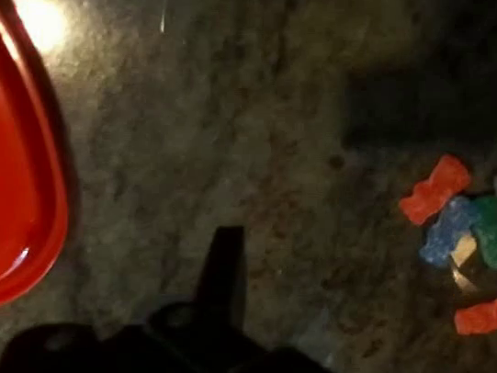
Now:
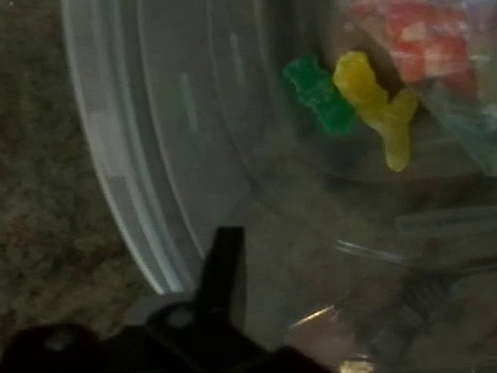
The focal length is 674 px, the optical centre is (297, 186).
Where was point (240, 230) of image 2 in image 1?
on the gripper
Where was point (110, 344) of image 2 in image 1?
on the gripper
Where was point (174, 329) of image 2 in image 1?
on the gripper
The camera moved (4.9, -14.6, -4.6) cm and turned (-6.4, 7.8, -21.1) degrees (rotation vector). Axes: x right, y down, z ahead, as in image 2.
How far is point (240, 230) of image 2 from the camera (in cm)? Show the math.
Match in image 1: it moves with the camera, so can't triangulate
Depth by eye: about 15.5 cm
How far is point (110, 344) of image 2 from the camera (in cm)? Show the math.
Match in image 1: it moves with the camera, so can't triangulate
Depth by eye: about 11.7 cm
